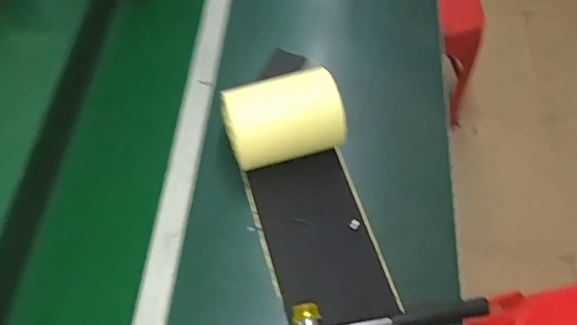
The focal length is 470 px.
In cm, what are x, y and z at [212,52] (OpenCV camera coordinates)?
(-13.4, -19.3, 82.1)

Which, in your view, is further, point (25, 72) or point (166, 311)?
point (25, 72)

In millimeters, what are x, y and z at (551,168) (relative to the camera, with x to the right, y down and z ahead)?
(966, 21, 1714)

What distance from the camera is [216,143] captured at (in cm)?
74.9

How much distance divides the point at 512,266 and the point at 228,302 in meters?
1.222

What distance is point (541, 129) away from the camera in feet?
5.556

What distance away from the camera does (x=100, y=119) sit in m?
0.758

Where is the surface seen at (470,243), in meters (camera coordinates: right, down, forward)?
(0.603, 0.267, 1.547)

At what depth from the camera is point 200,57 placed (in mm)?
813

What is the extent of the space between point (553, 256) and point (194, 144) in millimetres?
1318

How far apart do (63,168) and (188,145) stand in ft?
0.607

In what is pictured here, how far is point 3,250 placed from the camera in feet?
2.020

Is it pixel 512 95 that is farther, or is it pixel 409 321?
pixel 512 95

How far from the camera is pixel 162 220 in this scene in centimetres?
68.8

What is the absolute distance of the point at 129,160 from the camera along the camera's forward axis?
2.549ft

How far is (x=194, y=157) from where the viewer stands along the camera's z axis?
0.730 meters

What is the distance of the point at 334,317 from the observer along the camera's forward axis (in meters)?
0.660

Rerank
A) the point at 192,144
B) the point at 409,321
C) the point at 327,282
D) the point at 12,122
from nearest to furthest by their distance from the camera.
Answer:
the point at 409,321
the point at 327,282
the point at 192,144
the point at 12,122

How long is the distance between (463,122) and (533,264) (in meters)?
0.529

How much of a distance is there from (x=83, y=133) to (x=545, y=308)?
2.861 ft

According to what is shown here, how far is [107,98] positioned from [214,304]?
39.0cm

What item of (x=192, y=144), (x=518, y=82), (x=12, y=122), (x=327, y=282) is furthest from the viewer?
(x=518, y=82)

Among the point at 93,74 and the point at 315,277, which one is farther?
the point at 93,74
